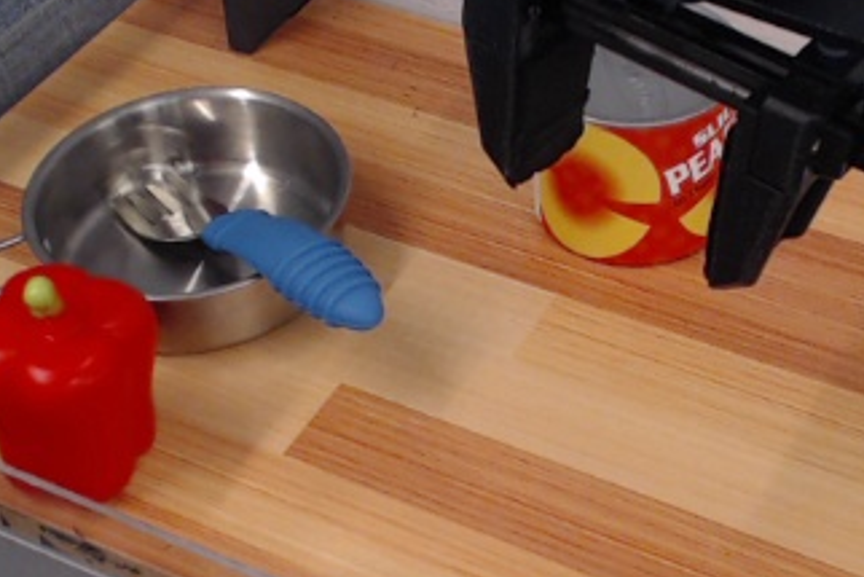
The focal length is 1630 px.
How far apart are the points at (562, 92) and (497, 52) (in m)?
0.026
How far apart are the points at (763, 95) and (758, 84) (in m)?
0.006
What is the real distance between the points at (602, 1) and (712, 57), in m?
0.025
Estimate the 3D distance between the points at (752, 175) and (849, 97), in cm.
2.2
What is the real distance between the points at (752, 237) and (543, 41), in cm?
5.9
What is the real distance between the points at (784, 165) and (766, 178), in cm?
0.6
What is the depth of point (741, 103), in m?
0.300
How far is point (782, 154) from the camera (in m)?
0.295
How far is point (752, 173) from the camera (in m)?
0.302
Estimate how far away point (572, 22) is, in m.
0.321
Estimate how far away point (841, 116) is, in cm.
29.4
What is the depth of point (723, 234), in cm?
31.7
